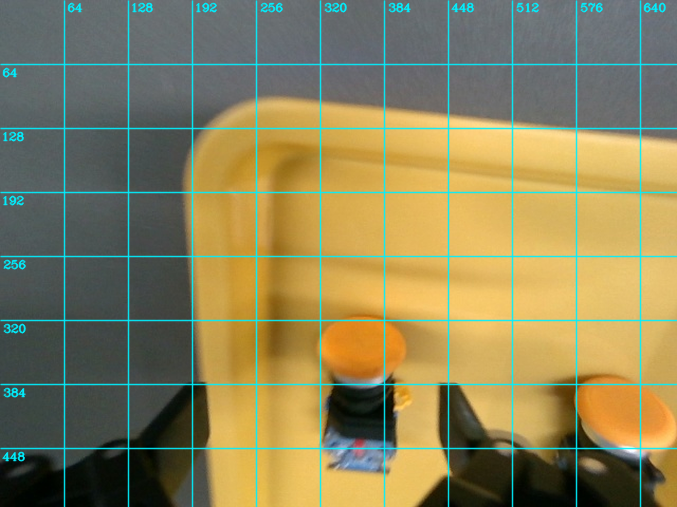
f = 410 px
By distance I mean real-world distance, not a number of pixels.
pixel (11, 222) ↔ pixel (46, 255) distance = 2.2 cm
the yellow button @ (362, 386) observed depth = 17.8 cm
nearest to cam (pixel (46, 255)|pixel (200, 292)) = Pixel (200, 292)
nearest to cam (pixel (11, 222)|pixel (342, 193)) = Pixel (342, 193)
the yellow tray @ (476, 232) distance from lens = 18.0 cm
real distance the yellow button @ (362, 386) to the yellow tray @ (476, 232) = 8.4 cm
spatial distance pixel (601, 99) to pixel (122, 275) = 23.3 cm
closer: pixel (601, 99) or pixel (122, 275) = Pixel (601, 99)
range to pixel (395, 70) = 15.9 cm
